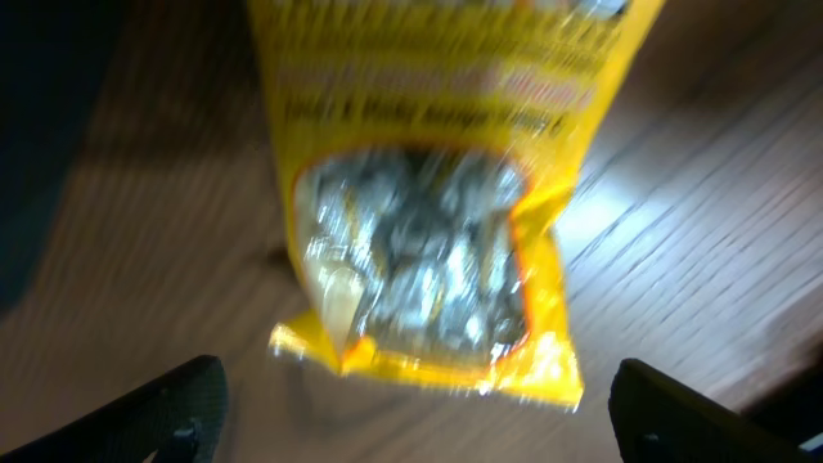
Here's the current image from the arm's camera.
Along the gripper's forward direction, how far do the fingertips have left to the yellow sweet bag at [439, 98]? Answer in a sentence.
Looking down the gripper's axis, the fingertips are behind the yellow sweet bag by 1.2 in.
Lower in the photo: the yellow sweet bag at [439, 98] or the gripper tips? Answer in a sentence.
In the photo, the gripper tips appear lower than the yellow sweet bag at [439, 98].
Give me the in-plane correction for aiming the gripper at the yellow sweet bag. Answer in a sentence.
In its own frame, the gripper should go toward the yellow sweet bag by 0.3 in right and 2.3 in up.
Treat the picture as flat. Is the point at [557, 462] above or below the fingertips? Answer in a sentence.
The point at [557, 462] appears below the fingertips in the picture.
